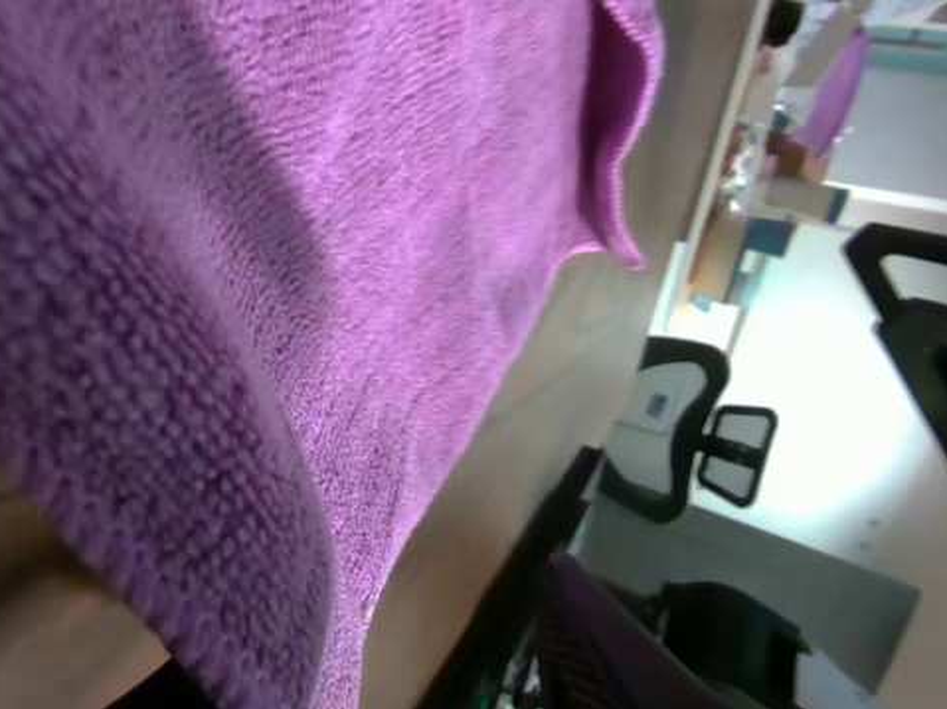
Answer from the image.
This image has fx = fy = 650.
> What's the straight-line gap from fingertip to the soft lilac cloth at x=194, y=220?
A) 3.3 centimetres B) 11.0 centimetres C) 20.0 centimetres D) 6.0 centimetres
D) 6.0 centimetres
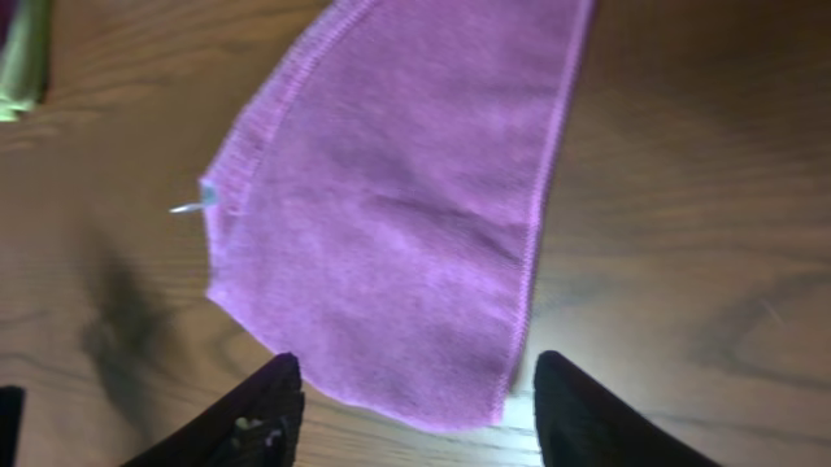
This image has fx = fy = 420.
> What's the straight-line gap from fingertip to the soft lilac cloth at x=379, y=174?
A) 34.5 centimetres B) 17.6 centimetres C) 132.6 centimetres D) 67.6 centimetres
B) 17.6 centimetres
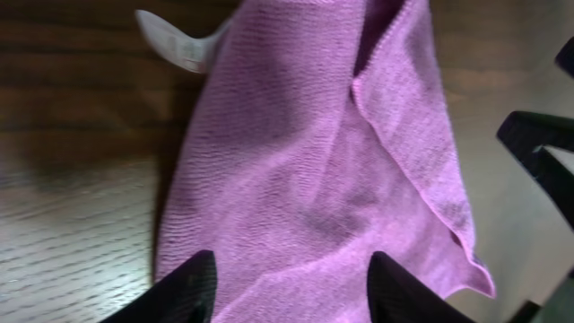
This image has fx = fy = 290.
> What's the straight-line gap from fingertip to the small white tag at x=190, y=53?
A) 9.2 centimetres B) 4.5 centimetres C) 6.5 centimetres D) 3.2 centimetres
A) 9.2 centimetres
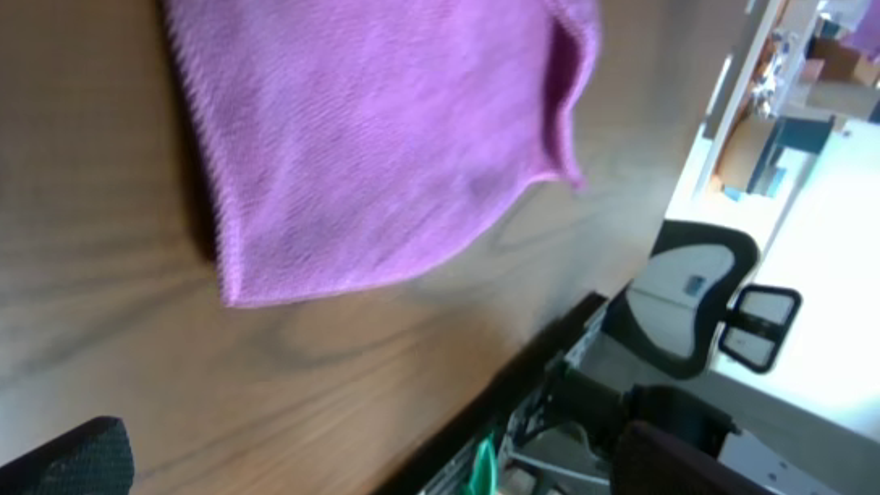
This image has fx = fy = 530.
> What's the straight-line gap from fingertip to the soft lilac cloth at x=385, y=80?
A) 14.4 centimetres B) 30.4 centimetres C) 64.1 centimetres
A) 14.4 centimetres
